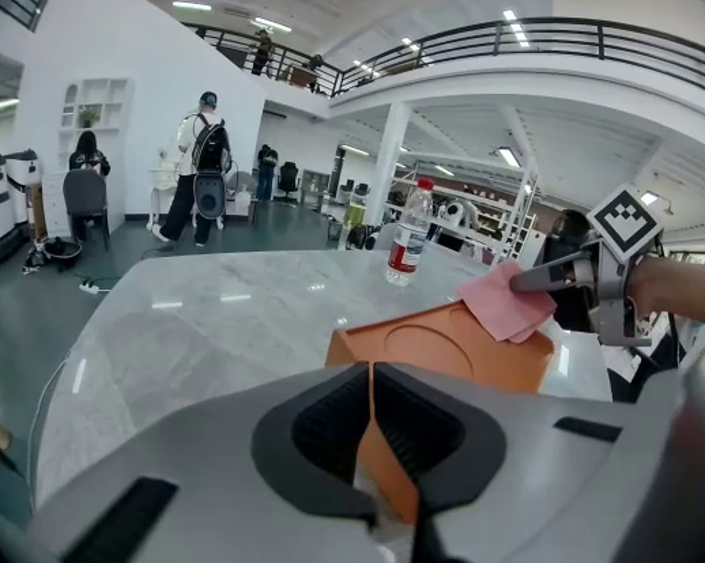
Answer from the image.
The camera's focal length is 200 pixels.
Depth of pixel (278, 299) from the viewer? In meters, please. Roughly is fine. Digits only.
0.3
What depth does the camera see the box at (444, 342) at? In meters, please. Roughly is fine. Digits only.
0.2
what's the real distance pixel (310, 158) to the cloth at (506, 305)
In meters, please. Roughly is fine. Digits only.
5.4
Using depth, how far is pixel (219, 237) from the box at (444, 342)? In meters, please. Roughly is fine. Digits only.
2.7
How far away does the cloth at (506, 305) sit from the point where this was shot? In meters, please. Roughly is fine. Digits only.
0.2
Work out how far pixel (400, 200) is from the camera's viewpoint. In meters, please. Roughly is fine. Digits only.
3.1
